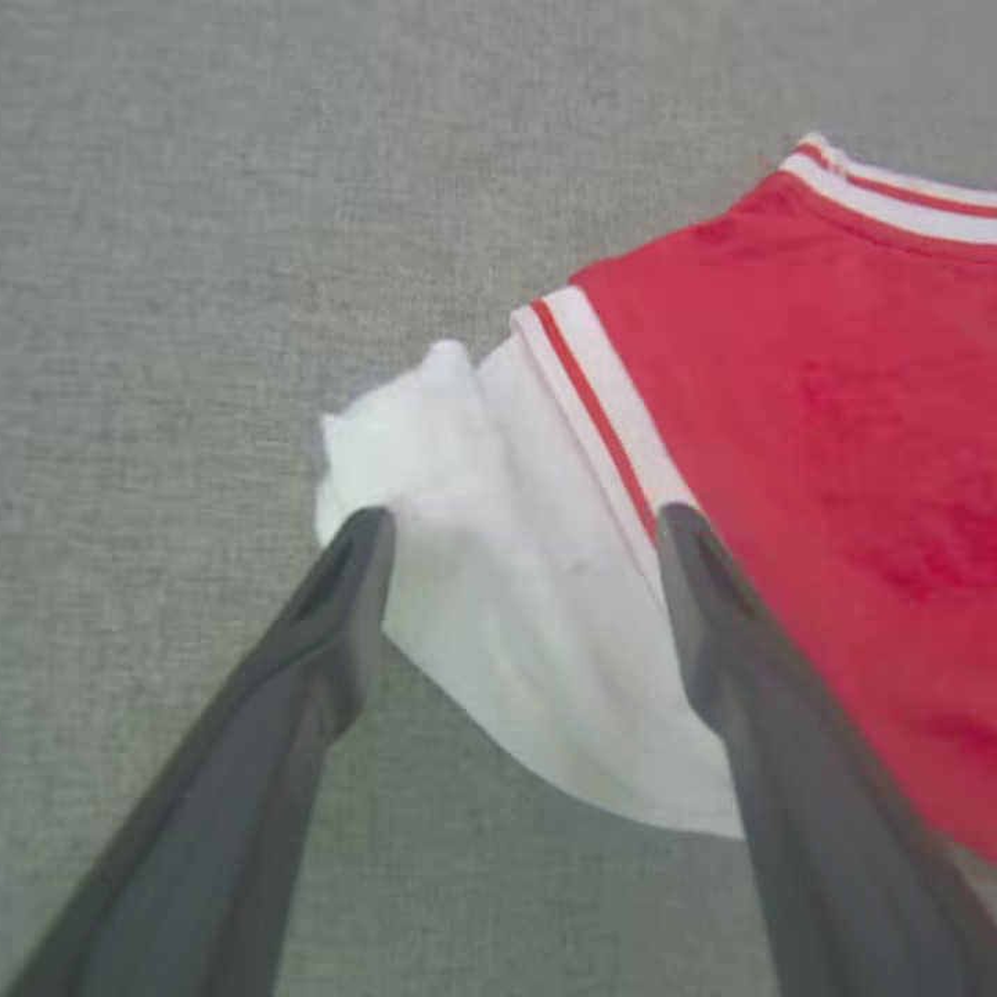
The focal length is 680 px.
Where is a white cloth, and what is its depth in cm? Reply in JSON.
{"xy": [528, 611], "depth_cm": 13.9}
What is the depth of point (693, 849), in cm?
14.1
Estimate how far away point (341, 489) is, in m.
0.142
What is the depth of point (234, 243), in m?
0.156
